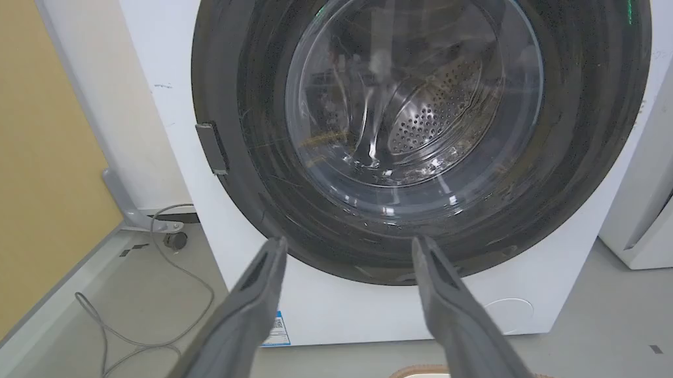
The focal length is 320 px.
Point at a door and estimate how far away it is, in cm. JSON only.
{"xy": [254, 176], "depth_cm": 39.3}
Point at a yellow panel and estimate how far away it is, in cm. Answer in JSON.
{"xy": [6, 164], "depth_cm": 65.5}
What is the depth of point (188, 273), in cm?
90.6
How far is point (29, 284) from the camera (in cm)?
71.4
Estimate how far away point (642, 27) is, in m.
0.287
